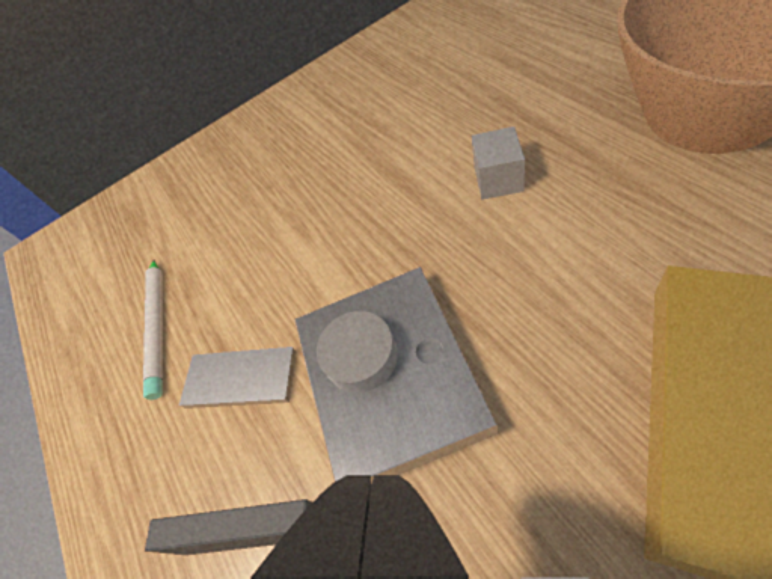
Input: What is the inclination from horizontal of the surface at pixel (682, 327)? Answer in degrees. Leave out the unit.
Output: 0
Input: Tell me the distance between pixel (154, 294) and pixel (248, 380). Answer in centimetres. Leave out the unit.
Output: 9.8
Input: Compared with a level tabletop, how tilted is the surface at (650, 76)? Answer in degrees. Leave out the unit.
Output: 71
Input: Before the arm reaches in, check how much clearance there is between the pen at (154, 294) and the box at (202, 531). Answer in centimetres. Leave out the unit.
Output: 7.5
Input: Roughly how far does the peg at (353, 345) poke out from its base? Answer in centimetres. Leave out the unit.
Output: 1.3
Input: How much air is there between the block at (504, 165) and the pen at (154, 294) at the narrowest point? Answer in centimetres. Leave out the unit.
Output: 21.3
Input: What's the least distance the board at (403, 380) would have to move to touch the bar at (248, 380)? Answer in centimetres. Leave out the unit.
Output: 0.7
